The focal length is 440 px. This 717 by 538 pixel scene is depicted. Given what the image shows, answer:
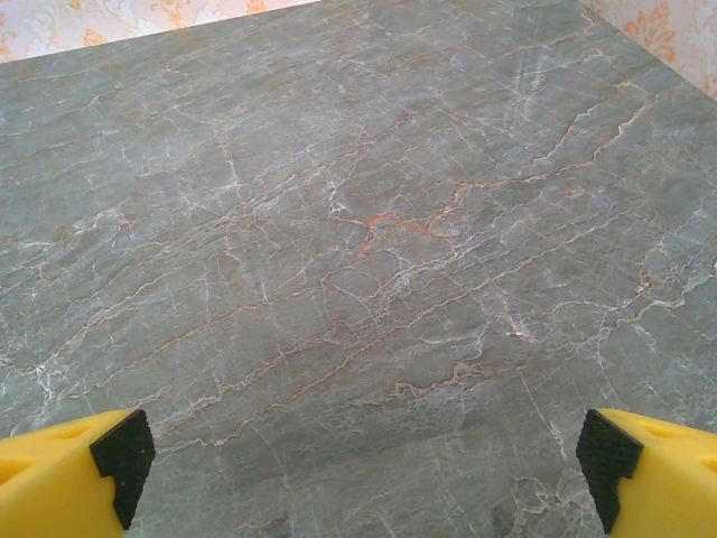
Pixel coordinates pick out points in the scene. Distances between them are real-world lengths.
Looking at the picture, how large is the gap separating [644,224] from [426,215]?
0.098 m

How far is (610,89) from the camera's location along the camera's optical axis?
0.853ft

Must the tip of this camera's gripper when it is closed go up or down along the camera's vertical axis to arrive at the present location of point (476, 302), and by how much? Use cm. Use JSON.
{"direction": "up", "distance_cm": 2.0}

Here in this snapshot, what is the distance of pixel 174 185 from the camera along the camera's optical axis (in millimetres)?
239

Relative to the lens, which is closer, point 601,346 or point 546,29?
point 601,346

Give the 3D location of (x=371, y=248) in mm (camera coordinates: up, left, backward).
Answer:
(8, -4, -201)

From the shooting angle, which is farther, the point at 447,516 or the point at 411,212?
the point at 411,212

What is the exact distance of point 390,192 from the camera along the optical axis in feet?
0.726

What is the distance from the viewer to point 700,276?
177mm

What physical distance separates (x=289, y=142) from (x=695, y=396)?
8.68 inches

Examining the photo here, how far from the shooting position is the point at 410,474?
0.142 meters

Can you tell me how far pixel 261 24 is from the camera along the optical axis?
0.352 meters

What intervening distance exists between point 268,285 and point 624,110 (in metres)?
0.220

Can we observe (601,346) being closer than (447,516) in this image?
No

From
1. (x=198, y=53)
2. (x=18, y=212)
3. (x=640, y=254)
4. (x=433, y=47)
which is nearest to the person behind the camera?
(x=640, y=254)

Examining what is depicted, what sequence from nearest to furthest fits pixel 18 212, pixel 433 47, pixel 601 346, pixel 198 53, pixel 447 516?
1. pixel 447 516
2. pixel 601 346
3. pixel 18 212
4. pixel 433 47
5. pixel 198 53

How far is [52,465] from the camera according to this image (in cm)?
6.7

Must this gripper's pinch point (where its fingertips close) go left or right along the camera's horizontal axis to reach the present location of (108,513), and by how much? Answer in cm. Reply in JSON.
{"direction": "left", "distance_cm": 4.7}

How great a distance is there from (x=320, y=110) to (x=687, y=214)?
20.2 centimetres

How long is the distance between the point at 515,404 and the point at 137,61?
35.3cm

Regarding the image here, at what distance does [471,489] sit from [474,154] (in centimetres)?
16.4

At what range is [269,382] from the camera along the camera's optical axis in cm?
16.5

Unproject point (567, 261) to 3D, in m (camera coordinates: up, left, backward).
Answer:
(0.002, -0.088, -0.187)

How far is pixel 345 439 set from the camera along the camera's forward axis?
0.150 metres

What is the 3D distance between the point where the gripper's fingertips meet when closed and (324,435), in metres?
0.064

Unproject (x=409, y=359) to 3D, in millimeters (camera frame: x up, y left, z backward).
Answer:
(-36, -18, -166)

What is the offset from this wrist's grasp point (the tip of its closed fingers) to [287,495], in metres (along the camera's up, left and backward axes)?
(-0.039, 0.025, -0.047)
